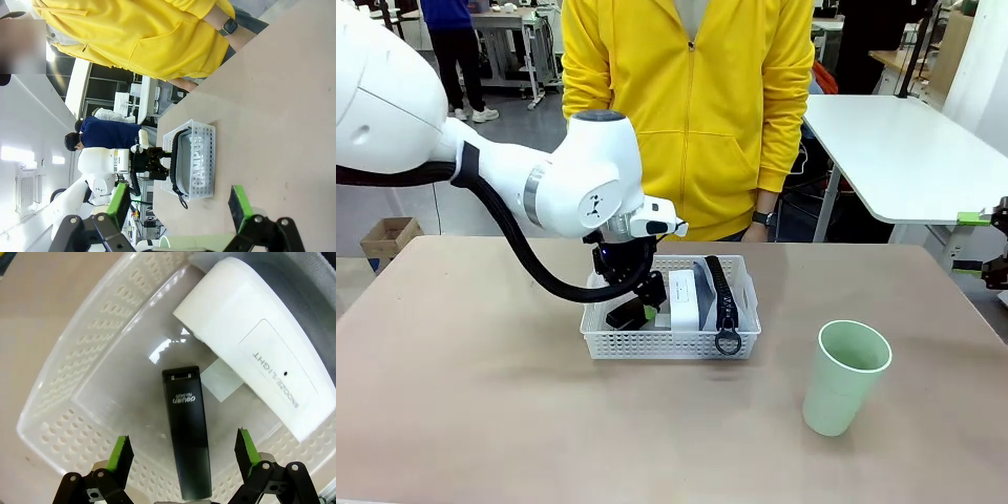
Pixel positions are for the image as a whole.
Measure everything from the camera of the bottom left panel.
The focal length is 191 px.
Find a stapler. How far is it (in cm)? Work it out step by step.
Location: (188, 436)
Endpoints: (171, 435), (206, 431)
Span in pixels = sqrt((206 - 171)^2 + (435 - 431)^2) = 35 px
Actual span ≈ 3.0 cm
Depth = focal length * actual span / span in pixels = 191 * 3.0 / 35 = 16.4 cm
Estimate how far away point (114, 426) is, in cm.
19.1
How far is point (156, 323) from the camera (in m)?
0.161
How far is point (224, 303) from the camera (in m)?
0.087
